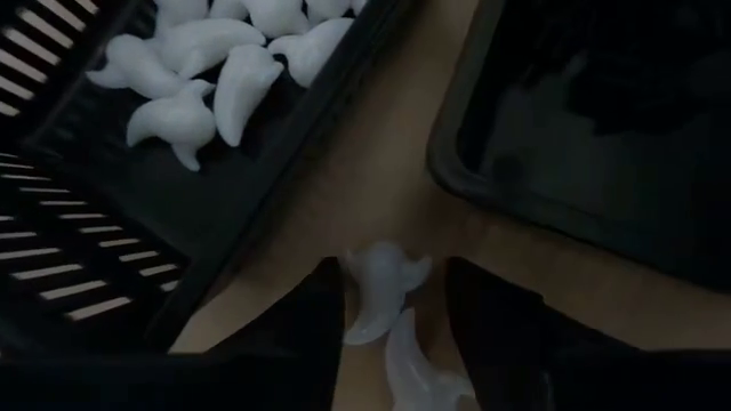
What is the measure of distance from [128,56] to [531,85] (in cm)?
11.7

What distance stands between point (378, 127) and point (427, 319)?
5.5 cm

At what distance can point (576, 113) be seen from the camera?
101mm

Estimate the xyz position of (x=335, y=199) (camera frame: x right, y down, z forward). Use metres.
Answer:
(-0.009, -0.003, 0.102)

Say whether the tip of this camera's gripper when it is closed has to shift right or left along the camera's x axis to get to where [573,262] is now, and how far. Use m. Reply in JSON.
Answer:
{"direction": "right", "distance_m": 0.045}

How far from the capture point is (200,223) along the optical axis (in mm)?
105

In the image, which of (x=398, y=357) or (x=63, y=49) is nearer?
(x=398, y=357)

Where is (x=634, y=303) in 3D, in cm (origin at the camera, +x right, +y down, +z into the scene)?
(7.0, 2.5, 9.7)

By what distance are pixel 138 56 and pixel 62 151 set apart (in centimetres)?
4.0

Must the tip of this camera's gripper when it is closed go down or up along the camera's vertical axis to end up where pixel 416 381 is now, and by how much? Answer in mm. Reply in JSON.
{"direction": "down", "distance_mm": 26}

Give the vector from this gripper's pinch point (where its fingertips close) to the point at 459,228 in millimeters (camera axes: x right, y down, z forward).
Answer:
(15, -14, -9)

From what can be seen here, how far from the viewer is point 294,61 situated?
0.338ft

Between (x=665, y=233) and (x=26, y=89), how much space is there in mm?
192

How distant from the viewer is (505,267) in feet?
0.324

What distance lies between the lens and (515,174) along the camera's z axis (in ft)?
0.327

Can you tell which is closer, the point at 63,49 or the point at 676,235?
the point at 676,235

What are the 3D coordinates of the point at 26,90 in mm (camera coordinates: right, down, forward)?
(-109, -38, 117)

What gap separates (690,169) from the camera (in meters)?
0.096

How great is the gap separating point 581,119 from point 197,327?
4.75 inches

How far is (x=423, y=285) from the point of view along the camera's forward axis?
0.327 ft

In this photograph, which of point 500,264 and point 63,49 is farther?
point 63,49

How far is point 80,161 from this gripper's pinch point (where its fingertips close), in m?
0.103

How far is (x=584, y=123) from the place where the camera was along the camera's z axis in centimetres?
10.0

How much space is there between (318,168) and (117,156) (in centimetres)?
6.1

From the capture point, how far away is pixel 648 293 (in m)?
0.096
